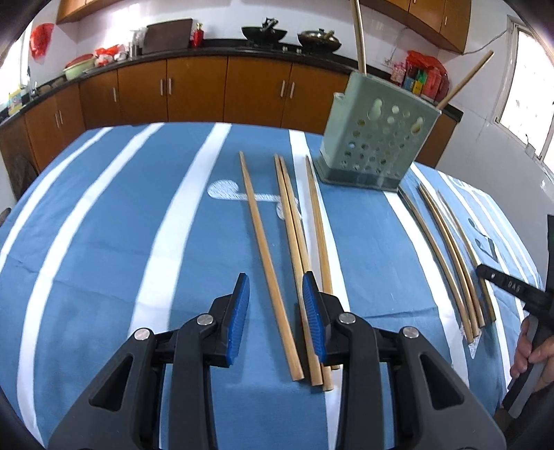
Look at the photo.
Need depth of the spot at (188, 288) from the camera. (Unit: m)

0.140m from the camera.

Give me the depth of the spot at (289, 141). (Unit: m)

That's 0.328m.

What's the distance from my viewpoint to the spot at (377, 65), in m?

About 1.375m.

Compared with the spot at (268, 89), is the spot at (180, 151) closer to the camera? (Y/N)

Y

